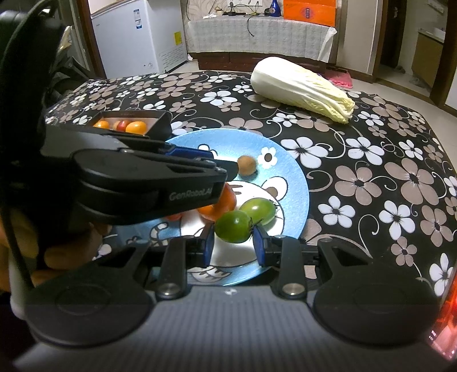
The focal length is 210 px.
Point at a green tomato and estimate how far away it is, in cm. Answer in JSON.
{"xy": [233, 226], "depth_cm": 13.2}
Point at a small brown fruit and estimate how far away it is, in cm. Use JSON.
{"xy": [247, 165], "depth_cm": 24.3}
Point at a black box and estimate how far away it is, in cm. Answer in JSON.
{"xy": [154, 126], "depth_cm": 28.6}
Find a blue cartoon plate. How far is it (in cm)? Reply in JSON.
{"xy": [291, 177], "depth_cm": 22.6}
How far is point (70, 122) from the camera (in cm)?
43.5
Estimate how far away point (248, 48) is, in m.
1.525
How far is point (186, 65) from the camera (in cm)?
197.6
